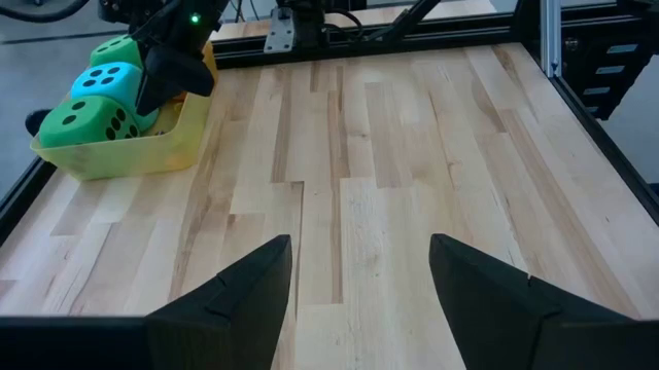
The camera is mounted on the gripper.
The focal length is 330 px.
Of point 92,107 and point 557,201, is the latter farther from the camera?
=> No
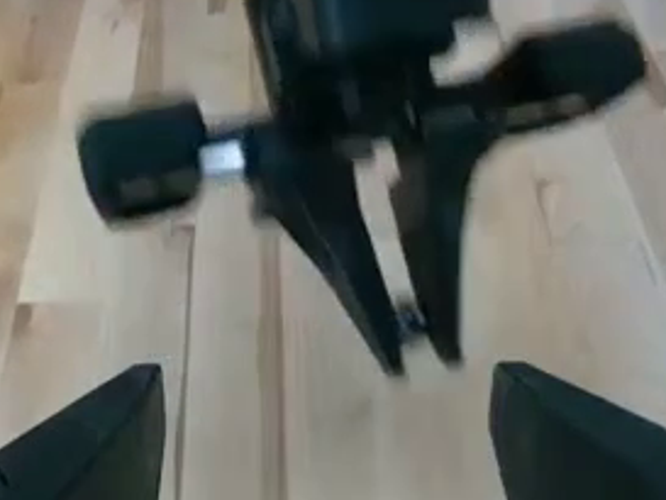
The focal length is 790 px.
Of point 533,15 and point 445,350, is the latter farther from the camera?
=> No
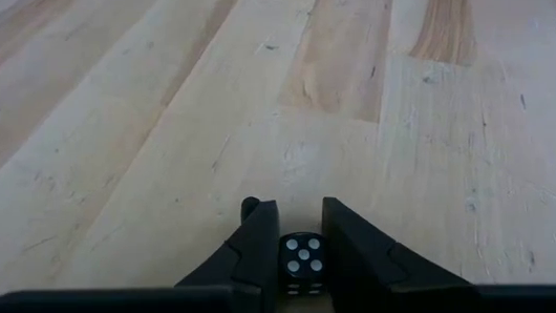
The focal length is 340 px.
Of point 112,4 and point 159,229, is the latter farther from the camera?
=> No
